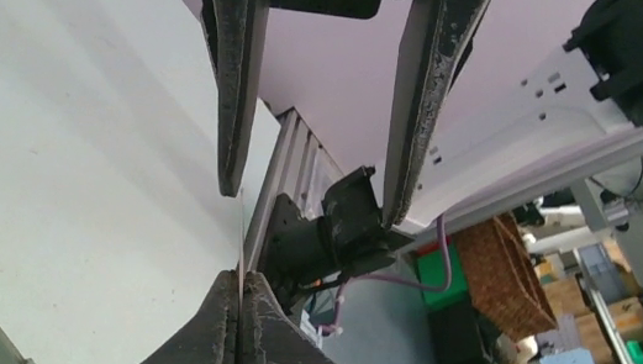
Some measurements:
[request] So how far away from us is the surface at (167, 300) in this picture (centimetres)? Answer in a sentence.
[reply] The surface at (167, 300) is at a depth of 41.1cm.
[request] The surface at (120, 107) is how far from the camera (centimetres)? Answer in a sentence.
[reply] The distance from the camera to the surface at (120, 107) is 47.0cm.
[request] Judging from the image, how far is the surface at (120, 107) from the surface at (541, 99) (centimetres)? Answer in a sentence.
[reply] In the real scene, the surface at (120, 107) and the surface at (541, 99) are separated by 35.0cm, point to point.
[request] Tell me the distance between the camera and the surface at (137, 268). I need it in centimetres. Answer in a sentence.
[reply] The surface at (137, 268) lies at roughly 39.9cm from the camera.
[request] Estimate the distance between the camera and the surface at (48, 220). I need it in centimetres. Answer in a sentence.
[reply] The depth at the surface at (48, 220) is 34.5cm.
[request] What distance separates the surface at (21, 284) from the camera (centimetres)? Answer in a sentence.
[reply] The range from the camera to the surface at (21, 284) is 30.6cm.
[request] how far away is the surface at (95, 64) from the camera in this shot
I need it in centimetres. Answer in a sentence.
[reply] The depth of the surface at (95, 64) is 46.7cm.
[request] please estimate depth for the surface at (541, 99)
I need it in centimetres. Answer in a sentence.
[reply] The depth at the surface at (541, 99) is 43.2cm.
